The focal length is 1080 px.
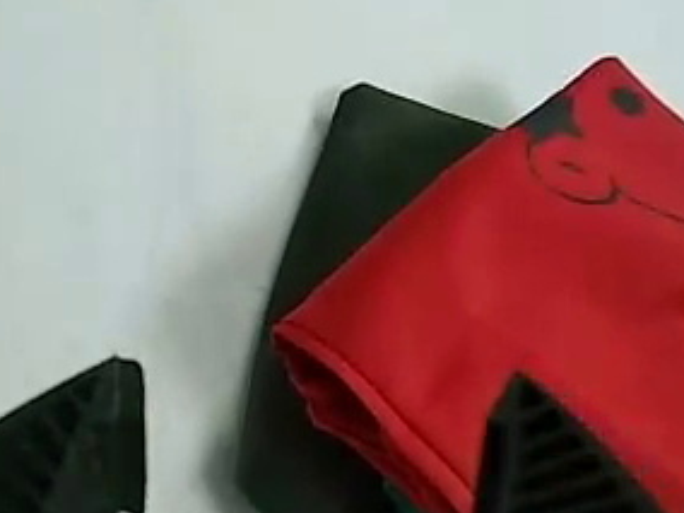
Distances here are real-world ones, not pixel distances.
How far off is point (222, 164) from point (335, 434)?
10.7 centimetres

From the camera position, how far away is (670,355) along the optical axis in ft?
0.975

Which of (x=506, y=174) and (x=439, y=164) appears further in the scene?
(x=439, y=164)

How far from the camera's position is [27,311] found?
0.330m

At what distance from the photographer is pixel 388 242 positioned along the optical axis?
293 millimetres

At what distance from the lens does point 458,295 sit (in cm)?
28.5

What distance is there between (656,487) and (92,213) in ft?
0.597

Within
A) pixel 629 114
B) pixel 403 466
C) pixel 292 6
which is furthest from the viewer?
pixel 292 6

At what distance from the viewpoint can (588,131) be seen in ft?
1.044

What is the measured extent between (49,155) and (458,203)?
136 millimetres

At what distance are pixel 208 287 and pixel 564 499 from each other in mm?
242

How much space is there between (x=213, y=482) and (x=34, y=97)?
138 millimetres

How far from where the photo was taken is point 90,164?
1.135 ft

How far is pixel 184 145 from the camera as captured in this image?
35.4 centimetres

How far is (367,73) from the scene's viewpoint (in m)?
0.372

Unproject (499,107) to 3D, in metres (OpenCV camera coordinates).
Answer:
(0.053, -0.051, 0.378)

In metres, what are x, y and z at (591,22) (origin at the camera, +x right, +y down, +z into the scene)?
(0.086, -0.081, 0.393)

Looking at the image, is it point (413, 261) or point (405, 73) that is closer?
point (413, 261)

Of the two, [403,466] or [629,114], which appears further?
[629,114]

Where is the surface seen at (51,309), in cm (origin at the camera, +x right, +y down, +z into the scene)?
(-9.0, 1.7, 33.2)

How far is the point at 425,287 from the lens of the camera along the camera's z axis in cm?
28.3

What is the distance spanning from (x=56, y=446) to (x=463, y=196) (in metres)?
0.196

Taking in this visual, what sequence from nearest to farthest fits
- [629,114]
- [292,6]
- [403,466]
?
[403,466] → [629,114] → [292,6]
